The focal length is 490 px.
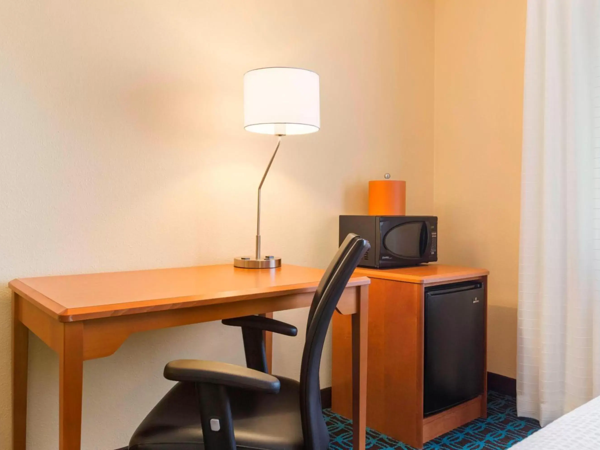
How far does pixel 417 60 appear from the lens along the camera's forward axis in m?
2.91

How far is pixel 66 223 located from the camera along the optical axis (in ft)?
5.85

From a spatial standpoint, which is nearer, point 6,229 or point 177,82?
point 6,229

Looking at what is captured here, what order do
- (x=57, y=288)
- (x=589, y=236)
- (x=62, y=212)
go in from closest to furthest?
(x=57, y=288) → (x=62, y=212) → (x=589, y=236)

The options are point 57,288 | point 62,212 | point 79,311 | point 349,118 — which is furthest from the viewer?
point 349,118

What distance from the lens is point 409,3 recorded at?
2853 mm

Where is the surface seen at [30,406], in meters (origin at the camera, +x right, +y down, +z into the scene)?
(-0.95, 0.64, 1.73)

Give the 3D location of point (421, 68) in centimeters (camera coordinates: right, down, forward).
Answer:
(74, -95, 294)

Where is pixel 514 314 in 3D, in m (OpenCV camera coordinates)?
(1.16, 0.48, 2.59)

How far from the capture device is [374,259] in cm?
226

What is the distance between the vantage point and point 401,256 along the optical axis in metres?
2.32

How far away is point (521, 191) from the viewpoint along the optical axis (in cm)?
230

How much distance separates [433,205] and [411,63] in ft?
2.86

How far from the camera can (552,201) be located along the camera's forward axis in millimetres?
2182

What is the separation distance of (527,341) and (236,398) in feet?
5.02

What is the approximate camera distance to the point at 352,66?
2598mm

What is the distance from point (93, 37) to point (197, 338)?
1263 millimetres

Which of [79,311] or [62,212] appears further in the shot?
[62,212]

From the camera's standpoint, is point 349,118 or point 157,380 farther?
point 349,118

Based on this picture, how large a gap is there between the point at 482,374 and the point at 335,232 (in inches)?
39.1

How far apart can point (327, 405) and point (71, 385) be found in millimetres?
1585

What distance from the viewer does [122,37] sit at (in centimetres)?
189

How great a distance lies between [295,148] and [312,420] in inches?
56.9
